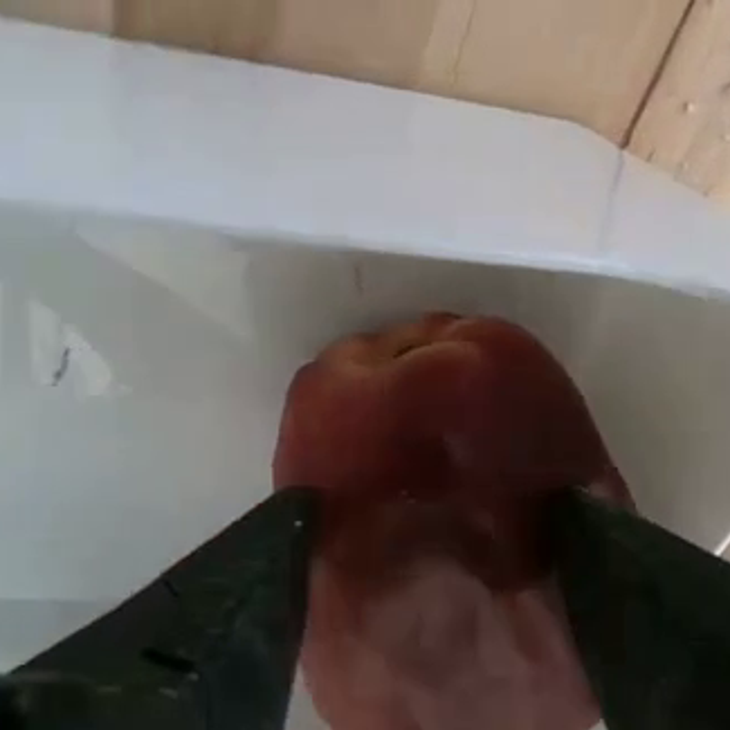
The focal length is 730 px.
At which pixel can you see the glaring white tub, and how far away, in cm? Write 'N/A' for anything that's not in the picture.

<5, 270>, 10.9 centimeters

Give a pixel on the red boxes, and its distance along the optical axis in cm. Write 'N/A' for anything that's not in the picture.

N/A

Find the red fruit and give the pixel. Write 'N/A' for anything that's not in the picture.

<441, 540>

